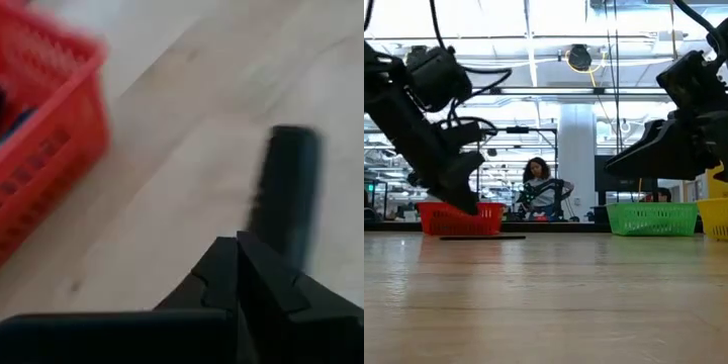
**Question:** the depth at the point at 129,236, in inches? Leave out the unit.
**Answer:** 6.0

**Question:** How much further from the lens than the point at 349,97 is the point at 257,23, in inches? Leave out the unit.
**Answer:** 1.3

**Question:** Distance of the strip @ 287,192 from the lens, in inches? Leave out the unit.
**Answer:** 5.7

**Question:** What distance separates the point at 362,142 from the camera, in inches? Leave out the unit.
**Answer:** 6.1

**Question:** How far does the point at 241,172 lie from the point of view of this shot, in inches? Leave out the unit.
**Answer:** 6.2

**Question:** what depth is the point at 164,192 at
Give it in inches. Leave out the unit.
**Answer:** 6.3

